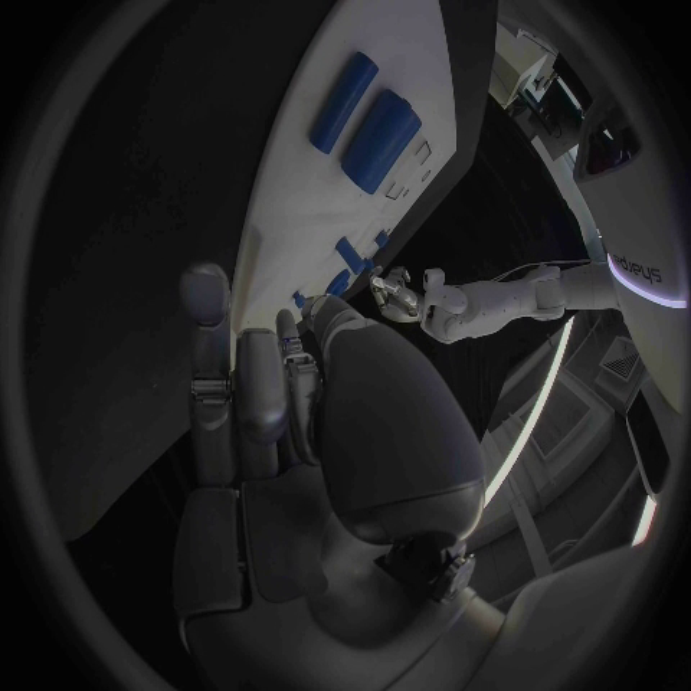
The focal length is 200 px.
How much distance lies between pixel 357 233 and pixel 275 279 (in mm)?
139

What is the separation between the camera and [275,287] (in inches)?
6.95

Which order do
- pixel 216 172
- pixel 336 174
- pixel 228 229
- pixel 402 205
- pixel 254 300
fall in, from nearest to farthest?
pixel 216 172
pixel 228 229
pixel 336 174
pixel 254 300
pixel 402 205

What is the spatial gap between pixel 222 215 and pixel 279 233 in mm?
48

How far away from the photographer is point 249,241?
0.109 metres

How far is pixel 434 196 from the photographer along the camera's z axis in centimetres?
45.9

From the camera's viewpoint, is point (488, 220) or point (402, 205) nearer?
point (402, 205)

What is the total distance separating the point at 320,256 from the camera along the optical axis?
206 millimetres

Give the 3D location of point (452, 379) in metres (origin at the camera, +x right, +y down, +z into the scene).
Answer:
(0.752, 0.187, 1.166)

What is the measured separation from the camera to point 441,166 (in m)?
0.281

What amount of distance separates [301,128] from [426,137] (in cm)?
18.5

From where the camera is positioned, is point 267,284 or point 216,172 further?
point 267,284

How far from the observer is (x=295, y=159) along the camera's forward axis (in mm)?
88

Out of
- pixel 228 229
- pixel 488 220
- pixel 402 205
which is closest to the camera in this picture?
pixel 228 229

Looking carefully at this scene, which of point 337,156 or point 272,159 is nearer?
point 272,159

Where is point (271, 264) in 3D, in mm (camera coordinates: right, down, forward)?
(-55, -51, 144)

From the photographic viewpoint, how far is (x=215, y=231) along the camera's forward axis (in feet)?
0.288

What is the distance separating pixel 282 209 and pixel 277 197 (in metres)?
0.012

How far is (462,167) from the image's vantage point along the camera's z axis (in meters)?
0.436

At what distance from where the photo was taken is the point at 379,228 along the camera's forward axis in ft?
0.999

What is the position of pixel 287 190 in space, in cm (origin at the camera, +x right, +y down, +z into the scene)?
(-3.3, -7.6, 10.3)

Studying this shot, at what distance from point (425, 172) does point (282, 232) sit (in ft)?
0.833

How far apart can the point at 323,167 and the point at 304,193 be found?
19mm
